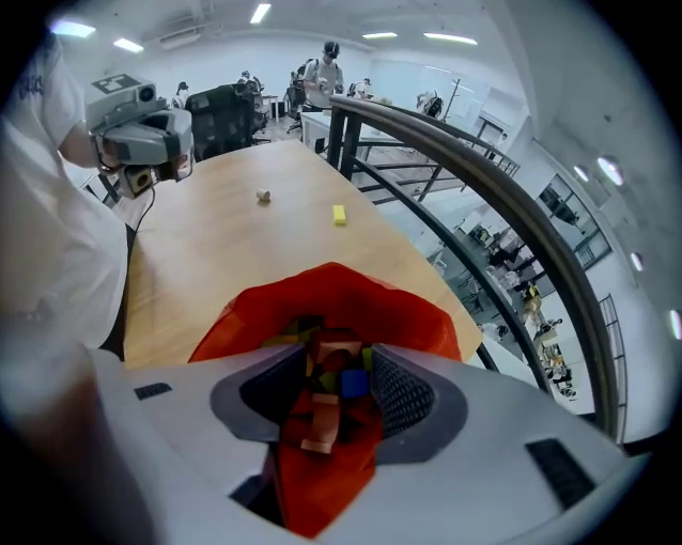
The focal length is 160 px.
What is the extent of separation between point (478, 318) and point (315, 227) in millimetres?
5532

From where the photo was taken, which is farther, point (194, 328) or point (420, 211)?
point (420, 211)

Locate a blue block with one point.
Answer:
(353, 383)

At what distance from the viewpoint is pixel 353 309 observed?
12.1cm

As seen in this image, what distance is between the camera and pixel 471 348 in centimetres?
30.7

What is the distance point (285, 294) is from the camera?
4.14 inches

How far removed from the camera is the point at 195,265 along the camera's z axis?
31.0cm

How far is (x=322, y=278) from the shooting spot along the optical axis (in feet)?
0.359

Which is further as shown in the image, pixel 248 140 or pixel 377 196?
pixel 377 196

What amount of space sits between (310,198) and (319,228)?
135 mm

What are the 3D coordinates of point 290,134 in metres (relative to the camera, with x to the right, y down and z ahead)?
(-1.115, -3.075, 2.820)

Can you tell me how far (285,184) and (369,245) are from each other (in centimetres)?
36.5

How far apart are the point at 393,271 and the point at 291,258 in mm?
244

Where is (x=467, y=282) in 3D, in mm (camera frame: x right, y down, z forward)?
(4043, 347, 4435)

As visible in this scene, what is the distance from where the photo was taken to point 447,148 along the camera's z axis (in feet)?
0.983

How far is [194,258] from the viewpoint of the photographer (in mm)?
318

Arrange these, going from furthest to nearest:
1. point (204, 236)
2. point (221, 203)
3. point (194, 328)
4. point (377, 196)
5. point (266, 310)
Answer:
point (377, 196), point (221, 203), point (204, 236), point (194, 328), point (266, 310)

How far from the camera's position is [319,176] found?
0.547 metres

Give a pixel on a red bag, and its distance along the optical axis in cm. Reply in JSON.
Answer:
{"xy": [319, 298], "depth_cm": 11.5}
